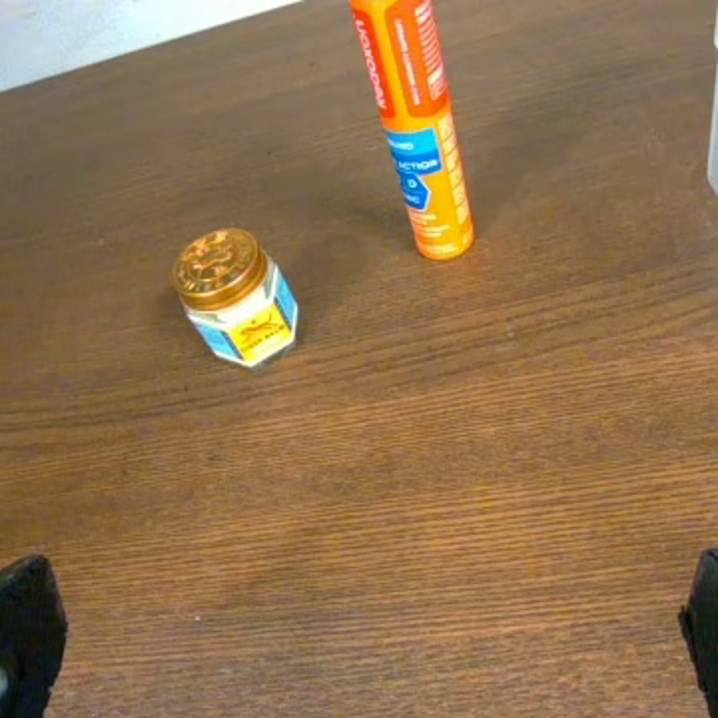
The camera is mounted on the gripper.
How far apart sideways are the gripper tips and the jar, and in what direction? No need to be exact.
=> left: 6 centimeters
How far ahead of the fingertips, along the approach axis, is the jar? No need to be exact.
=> about 18 centimeters
